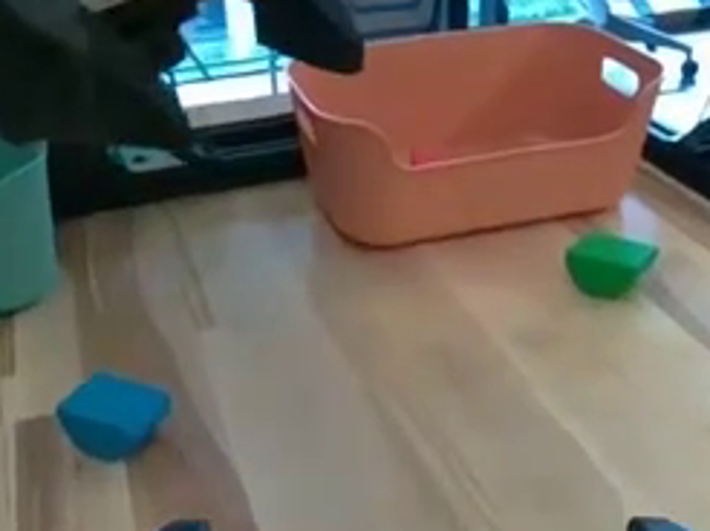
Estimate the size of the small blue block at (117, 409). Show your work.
Actual size ~ 3.6 cm
Endpoints: (79, 448), (142, 385)
Apparent size = sqrt((142 - 79)**2 + (448 - 385)**2) = 89 px
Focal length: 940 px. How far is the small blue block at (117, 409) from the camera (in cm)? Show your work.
Depth = focal length * actual size / apparent size = 940 * 3.6 / 89 = 38.0 cm
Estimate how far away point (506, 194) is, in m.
0.523
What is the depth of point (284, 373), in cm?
43.4
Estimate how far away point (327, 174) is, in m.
0.526
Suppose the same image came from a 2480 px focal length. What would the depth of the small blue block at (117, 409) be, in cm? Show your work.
Depth = focal length * actual size / apparent size = 2480 * 3.6 / 89 = 100.3 cm
